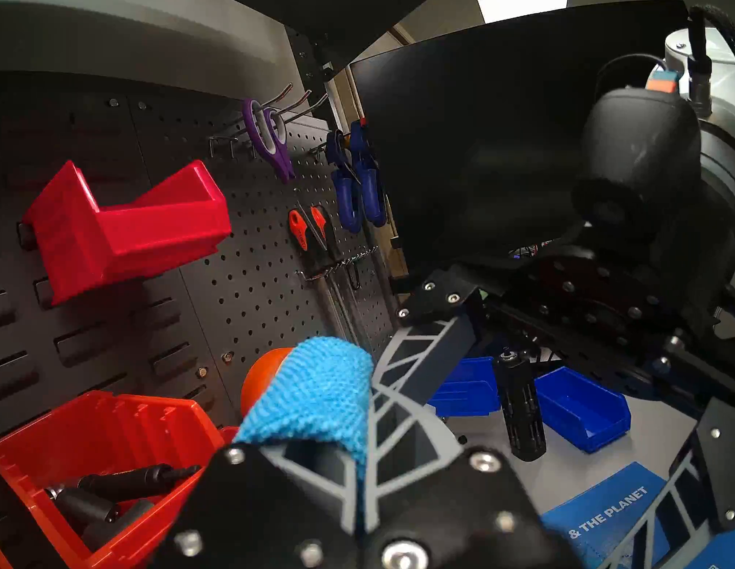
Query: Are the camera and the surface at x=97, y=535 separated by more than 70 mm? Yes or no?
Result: yes
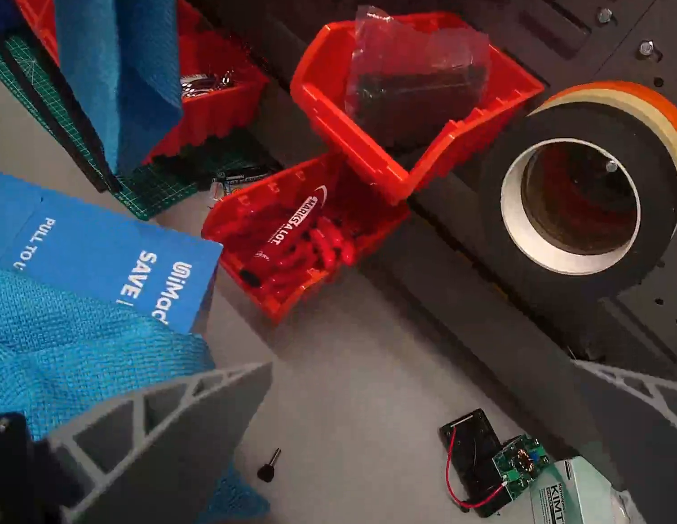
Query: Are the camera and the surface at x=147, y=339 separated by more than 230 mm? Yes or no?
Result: no
